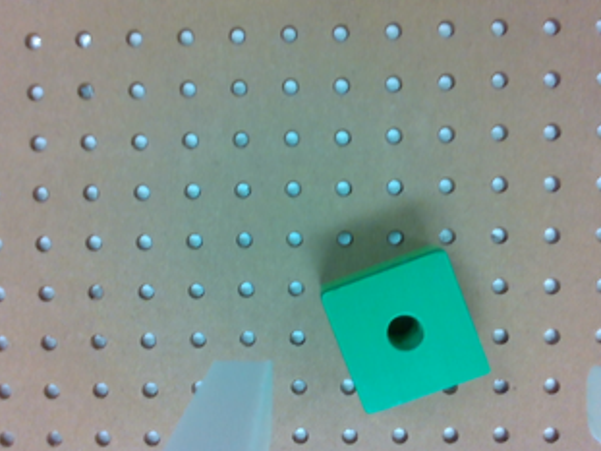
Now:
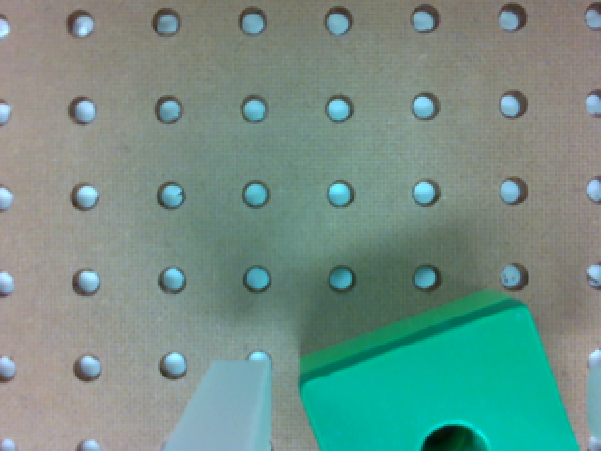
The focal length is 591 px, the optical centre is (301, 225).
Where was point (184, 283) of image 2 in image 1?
[251, 241]
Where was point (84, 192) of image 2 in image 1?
[192, 188]
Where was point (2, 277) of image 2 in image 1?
[145, 239]
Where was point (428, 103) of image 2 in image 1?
[395, 134]
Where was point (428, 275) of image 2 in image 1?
[396, 236]
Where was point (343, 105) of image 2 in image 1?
[344, 134]
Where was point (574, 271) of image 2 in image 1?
[483, 233]
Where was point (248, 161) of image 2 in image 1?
[288, 169]
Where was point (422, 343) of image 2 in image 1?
[387, 271]
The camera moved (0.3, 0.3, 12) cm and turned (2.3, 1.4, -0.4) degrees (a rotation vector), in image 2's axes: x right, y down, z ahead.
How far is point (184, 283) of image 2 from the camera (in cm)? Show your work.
Same point in image 1: (251, 241)
Lens distortion: small
Without the rotation = (251, 241) rotated by (-2.3, -1.4, 0.4) degrees = (236, 264)
Shift in x = 236 - 184 = 52 px
Pixels from centre = 236 - 301 = -65 px
Depth = (focal length * move right - pixels from centre * move ahead) / shift = (591 * 0.3 - (-65) * 12) / 52 = (177.3 - (-780)) / 52 = 957.3 / 52 = 18.4 cm
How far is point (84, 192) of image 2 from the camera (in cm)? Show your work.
Same point in image 1: (192, 188)
Lens distortion: small
Without the rotation = (192, 188) rotated by (-2.3, -1.4, 0.4) degrees = (177, 211)
Shift in x = 177 - 84 = 93 px
Pixels from centre = 177 - 301 = -124 px
Depth = (focal length * move right - pixels from centre * move ahead) / shift = (591 * 0.3 - (-124) * 12) / 93 = (177.3 - (-1488)) / 93 = 1665.3 / 93 = 17.9 cm
